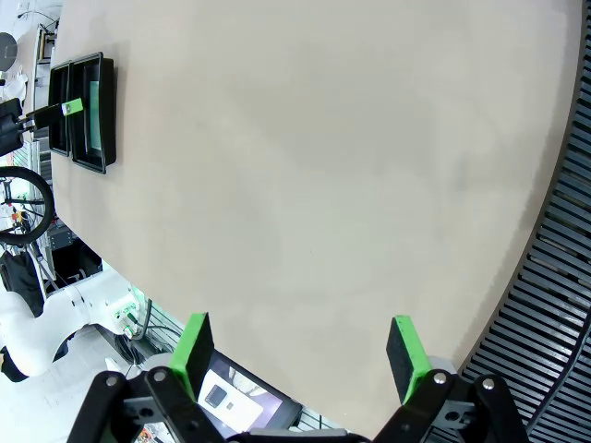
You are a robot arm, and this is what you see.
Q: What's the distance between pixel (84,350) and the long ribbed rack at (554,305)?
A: Around 3916 mm.
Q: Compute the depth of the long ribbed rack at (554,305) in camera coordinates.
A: Somewhere near 182 mm.
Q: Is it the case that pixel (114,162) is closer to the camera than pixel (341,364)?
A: No
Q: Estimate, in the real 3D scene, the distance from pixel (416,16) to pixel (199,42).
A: Approximately 234 mm.
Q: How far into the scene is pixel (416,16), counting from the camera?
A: It's 201 mm away.
